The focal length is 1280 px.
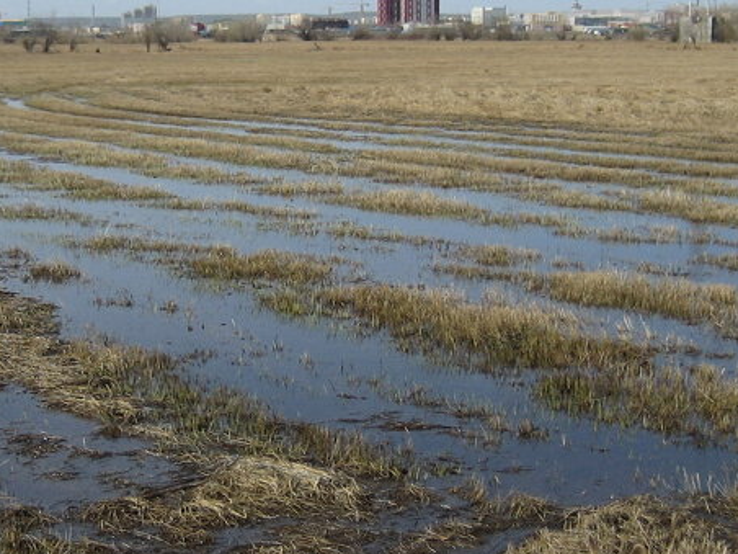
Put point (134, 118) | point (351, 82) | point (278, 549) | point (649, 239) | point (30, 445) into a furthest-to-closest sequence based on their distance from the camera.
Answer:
point (351, 82) > point (134, 118) > point (649, 239) > point (30, 445) > point (278, 549)

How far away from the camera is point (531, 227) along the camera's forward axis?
70.7ft

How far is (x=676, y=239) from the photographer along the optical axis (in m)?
20.6

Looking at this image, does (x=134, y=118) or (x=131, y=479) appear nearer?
(x=131, y=479)

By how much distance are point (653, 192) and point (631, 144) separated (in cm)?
1011

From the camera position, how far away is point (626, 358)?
1285 cm

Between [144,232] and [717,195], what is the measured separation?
1158cm

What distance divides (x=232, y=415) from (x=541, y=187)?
1697cm

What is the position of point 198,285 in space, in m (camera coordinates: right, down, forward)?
(-2.22, 0.11, 16.45)

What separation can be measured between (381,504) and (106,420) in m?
2.79

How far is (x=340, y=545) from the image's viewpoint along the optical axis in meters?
8.07

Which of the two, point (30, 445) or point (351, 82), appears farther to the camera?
point (351, 82)

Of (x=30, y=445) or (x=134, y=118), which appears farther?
(x=134, y=118)

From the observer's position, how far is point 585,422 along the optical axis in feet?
35.8

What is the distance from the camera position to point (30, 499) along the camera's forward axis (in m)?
8.71

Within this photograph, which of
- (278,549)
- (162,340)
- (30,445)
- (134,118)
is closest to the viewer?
(278,549)

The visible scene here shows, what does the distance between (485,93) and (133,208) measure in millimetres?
32173

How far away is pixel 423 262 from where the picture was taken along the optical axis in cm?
1829

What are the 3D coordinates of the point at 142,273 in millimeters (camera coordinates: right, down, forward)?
(-3093, -44, 17231)

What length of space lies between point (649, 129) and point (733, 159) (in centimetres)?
876

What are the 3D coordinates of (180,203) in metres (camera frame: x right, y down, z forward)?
(-3.56, -1.38, 23.82)

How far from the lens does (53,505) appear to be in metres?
8.59

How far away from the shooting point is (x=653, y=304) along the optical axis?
15384mm
